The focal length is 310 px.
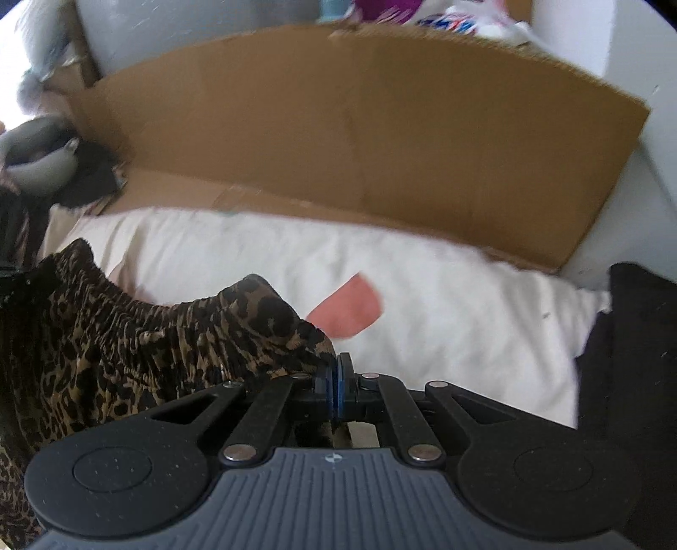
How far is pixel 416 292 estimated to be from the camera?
270 millimetres

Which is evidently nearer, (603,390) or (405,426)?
(405,426)

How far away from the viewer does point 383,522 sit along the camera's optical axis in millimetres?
43

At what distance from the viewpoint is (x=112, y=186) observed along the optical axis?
433 mm

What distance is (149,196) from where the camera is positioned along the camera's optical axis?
45.3 centimetres

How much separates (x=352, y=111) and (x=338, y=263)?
0.14 metres

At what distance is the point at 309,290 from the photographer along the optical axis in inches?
11.19

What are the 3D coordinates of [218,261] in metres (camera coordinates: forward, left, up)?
(0.316, 0.131, 0.032)

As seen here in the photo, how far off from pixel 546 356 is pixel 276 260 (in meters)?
0.27

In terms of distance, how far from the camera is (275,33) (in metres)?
0.19

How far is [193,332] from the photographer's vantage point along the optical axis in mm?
175

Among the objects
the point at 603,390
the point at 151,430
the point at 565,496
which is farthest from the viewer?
the point at 603,390

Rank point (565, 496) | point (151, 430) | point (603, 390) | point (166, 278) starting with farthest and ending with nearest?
point (166, 278) > point (603, 390) > point (151, 430) > point (565, 496)

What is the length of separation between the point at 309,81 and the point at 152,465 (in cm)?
26.9

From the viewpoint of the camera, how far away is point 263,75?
23.3 cm

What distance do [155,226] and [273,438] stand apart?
0.41 meters

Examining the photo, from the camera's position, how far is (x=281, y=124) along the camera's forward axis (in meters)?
0.27

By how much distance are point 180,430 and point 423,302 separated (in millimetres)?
229

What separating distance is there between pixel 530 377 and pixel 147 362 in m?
0.28

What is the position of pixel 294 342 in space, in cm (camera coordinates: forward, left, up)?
(16.3, 2.5, -2.7)

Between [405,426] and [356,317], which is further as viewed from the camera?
[356,317]

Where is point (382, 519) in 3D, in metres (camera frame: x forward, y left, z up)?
(0.043, -0.007, -0.039)

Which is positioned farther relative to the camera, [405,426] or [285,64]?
[285,64]
